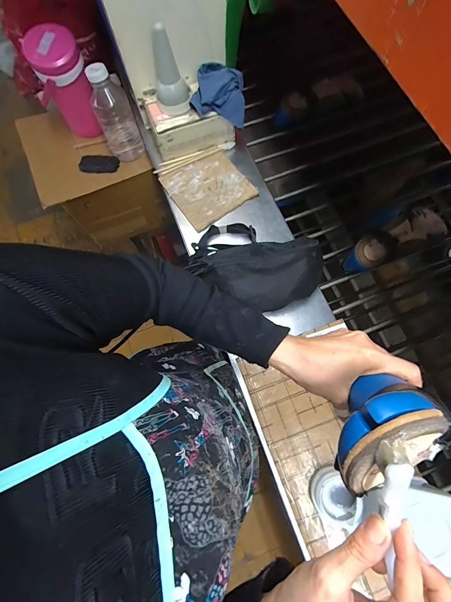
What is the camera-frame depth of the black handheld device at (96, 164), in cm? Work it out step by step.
Edge pixels: (78, 164), (119, 164)
Real size parallel to the image plane ≈ 11.8 cm
Apparent size = 119 − 78 = 41 px
Focal length ≈ 290 px
Distance = focal length × real size / apparent size = 290 × 11.8 / 41 = 83.5 cm
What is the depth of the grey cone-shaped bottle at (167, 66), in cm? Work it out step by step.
Edge pixels: (156, 23), (178, 114)
Real size parallel to the image plane ≈ 19.5 cm
Apparent size = √((178 − 156)² + (114 − 23)²) = 94 px
Distance = focal length × real size / apparent size = 290 × 19.5 / 94 = 60.2 cm
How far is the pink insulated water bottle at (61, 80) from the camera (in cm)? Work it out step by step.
Edge pixels: (41, 24), (83, 137)
Real size parallel to the image plane ≈ 33.3 cm
Apparent size = √((83 − 41)² + (137 − 24)²) = 121 px
Distance = focal length × real size / apparent size = 290 × 33.3 / 121 = 79.8 cm
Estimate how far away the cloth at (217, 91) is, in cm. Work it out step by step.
Edge pixels: (235, 68), (235, 127)
Real size parallel to the image plane ≈ 13.7 cm
Apparent size = 127 − 68 = 59 px
Distance = focal length × real size / apparent size = 290 × 13.7 / 59 = 67.3 cm
